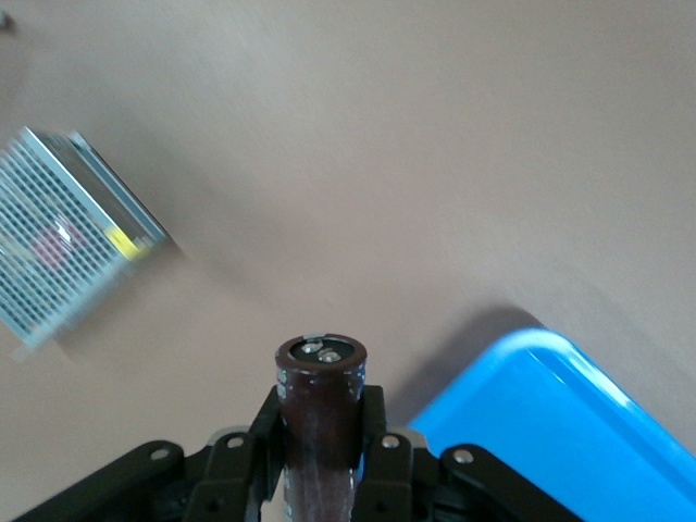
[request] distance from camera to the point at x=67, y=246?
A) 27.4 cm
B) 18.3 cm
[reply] A
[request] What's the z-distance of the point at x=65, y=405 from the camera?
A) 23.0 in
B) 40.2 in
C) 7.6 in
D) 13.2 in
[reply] D
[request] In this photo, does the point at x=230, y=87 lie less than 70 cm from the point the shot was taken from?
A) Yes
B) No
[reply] A
